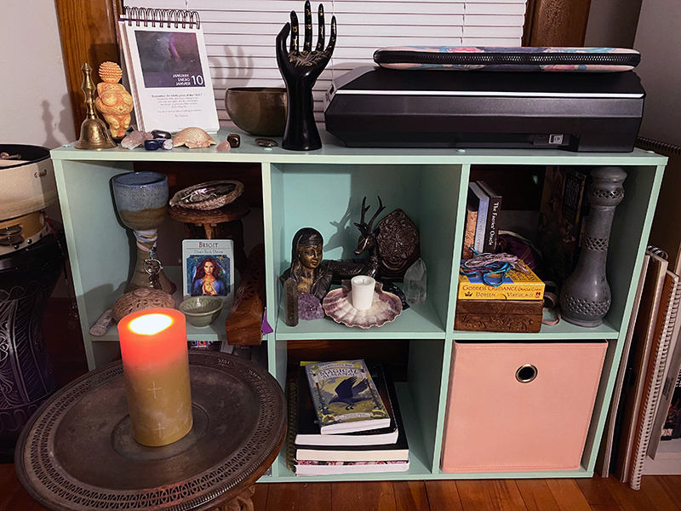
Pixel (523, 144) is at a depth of 1135 millimeters.
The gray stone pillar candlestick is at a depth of 1173 millimeters.
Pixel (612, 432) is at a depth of 1279 millimeters.
